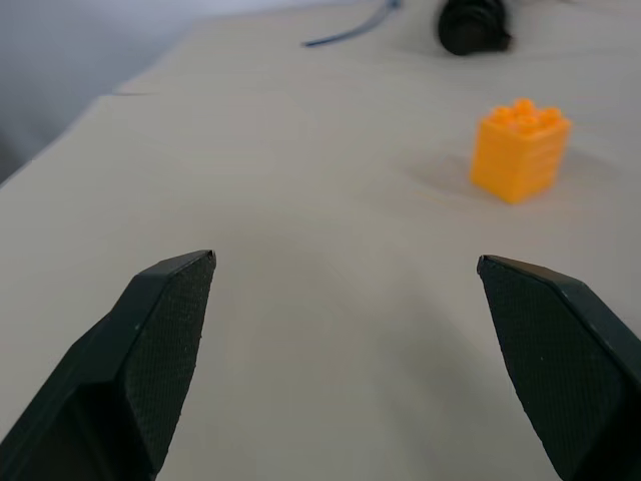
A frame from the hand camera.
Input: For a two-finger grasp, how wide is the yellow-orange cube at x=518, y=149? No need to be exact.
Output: 0.04 metres
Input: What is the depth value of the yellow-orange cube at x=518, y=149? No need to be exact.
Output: 0.19 metres
